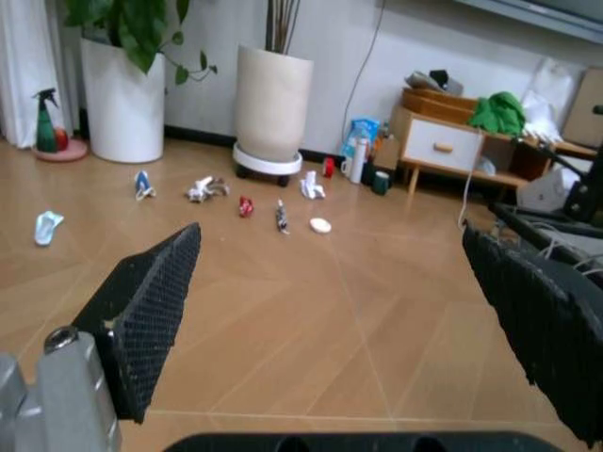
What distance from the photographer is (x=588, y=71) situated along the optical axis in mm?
2191

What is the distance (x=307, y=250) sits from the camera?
1215 millimetres

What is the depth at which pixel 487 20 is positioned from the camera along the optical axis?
2025 mm

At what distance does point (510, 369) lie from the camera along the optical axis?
0.898 metres

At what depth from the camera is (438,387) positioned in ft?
2.610

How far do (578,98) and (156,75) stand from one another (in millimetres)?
2894

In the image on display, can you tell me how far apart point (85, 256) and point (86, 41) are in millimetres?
888

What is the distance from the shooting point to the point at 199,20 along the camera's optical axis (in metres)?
1.832

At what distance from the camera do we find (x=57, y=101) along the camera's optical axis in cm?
147.2

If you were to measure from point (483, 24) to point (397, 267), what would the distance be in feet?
5.371

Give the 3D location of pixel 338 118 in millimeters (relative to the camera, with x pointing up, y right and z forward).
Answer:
(565, 277, 2099)

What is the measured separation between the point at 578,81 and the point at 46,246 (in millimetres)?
3249

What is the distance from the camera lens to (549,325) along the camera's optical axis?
0.084 metres

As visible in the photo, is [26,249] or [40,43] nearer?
[26,249]

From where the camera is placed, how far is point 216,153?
76.60 inches

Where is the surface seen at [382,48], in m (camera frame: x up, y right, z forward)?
(0.886, 0.558, 2.001)

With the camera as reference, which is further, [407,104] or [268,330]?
[407,104]

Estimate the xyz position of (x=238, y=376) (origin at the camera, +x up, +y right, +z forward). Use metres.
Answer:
(-0.262, -0.140, 0.711)

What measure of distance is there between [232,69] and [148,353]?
205.6cm

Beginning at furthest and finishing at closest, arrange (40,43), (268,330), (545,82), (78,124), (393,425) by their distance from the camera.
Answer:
(545,82)
(78,124)
(40,43)
(268,330)
(393,425)

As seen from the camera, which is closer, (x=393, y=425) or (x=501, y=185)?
(x=393, y=425)

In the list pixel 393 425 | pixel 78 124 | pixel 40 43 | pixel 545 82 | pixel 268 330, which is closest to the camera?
pixel 393 425

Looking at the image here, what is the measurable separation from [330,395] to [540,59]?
2493 mm
